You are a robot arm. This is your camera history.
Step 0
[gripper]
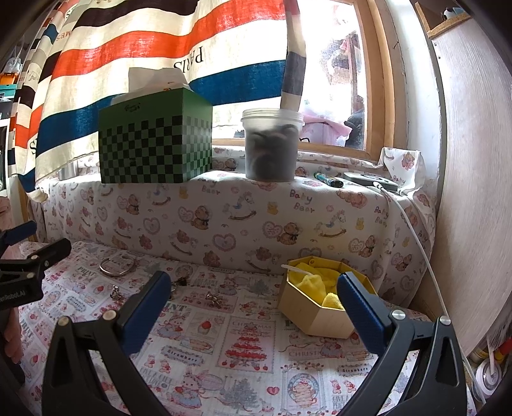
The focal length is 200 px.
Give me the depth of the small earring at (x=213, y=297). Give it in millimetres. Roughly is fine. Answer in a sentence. The depth at the small earring at (x=213, y=297) is 244 millimetres.
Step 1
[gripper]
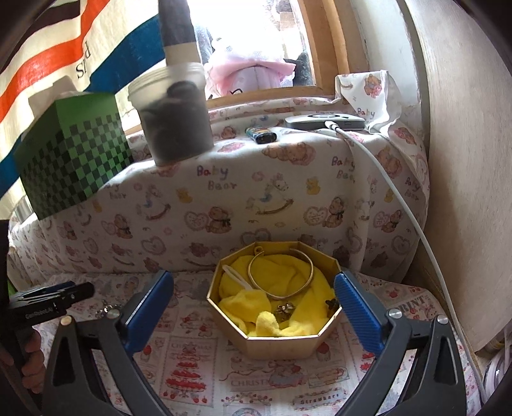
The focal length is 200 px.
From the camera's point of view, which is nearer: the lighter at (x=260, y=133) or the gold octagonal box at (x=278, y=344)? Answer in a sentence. Measured from the camera, the closer of the lighter at (x=260, y=133) and the gold octagonal box at (x=278, y=344) is the gold octagonal box.
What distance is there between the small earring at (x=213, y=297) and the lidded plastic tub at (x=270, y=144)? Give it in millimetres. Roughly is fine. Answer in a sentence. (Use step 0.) A string stretched from the small earring at (x=213, y=297) to the lidded plastic tub at (x=270, y=144) would measure 226 millimetres.
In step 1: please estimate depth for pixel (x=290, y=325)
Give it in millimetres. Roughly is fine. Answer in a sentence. The depth of pixel (x=290, y=325) is 136 millimetres.
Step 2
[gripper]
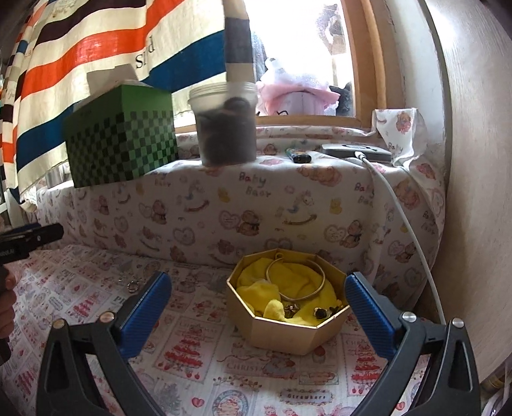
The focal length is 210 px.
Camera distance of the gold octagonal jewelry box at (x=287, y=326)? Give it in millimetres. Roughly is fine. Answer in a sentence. In camera coordinates, the gold octagonal jewelry box at (x=287, y=326) has a depth of 137 millimetres.
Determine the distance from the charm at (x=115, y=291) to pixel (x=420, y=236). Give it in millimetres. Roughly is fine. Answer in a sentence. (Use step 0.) The 3D distance between the charm at (x=115, y=291) and pixel (x=420, y=236) comes to 502 millimetres.
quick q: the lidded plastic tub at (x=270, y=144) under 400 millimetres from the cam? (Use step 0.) yes
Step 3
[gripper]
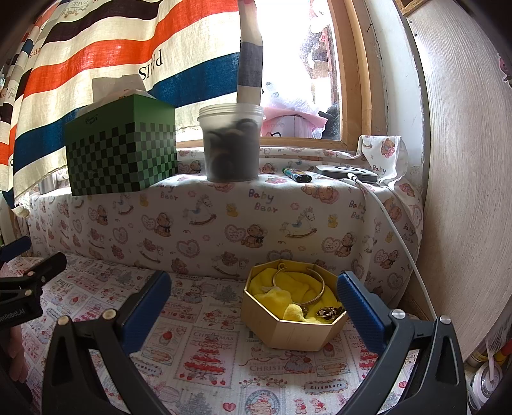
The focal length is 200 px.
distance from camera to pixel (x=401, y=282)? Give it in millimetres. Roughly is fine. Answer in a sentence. From where the picture was taken, pixel (x=401, y=282) is about 253 millimetres away.
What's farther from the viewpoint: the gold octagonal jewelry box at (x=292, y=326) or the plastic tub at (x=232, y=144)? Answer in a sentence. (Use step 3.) Looking at the gold octagonal jewelry box at (x=292, y=326) and the plastic tub at (x=232, y=144), the one further back is the plastic tub.
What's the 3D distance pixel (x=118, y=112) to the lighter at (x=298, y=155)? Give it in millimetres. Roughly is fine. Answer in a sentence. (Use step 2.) Going straight from pixel (x=118, y=112) to the lighter at (x=298, y=155) covers 240 millimetres.
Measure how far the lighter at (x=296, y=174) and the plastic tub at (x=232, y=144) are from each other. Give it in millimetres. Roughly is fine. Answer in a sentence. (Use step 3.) The lighter at (x=296, y=174) and the plastic tub at (x=232, y=144) are 96 millimetres apart.
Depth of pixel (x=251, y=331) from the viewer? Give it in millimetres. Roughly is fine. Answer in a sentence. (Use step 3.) Pixel (x=251, y=331) is at a depth of 191 millimetres.
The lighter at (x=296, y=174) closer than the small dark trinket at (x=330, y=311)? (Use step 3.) no
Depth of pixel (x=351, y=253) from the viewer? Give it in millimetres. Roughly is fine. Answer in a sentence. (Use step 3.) Pixel (x=351, y=253) is at a depth of 264 millimetres.
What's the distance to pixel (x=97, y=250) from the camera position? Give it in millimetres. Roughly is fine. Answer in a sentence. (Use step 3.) Pixel (x=97, y=250) appears at a camera distance of 294 millimetres.
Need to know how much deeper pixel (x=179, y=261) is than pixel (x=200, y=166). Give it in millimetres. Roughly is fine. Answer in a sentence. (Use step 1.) Measured from the camera, pixel (x=179, y=261) sits behind pixel (x=200, y=166) by 67 millimetres.
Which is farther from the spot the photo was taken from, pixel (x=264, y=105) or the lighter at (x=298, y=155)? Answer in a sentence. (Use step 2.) Of pixel (x=264, y=105) and the lighter at (x=298, y=155), the camera is farther from pixel (x=264, y=105).
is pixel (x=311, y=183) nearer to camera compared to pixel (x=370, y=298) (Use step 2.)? no
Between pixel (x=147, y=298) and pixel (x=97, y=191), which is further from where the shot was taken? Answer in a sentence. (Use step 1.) Depth comparison of pixel (x=97, y=191) and pixel (x=147, y=298): the farther is pixel (x=97, y=191).
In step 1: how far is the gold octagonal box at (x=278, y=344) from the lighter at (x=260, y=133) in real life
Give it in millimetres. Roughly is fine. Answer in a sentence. The distance separating the lighter at (x=260, y=133) and the gold octagonal box at (x=278, y=344) is roughly 190 millimetres.
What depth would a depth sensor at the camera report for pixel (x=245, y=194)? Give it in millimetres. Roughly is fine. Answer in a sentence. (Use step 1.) The z-distance from the camera to pixel (x=245, y=194) is 192 millimetres.
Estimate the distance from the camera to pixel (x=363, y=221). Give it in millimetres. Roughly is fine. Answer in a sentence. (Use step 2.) Relative to the camera, pixel (x=363, y=221) sits at a depth of 229 millimetres.
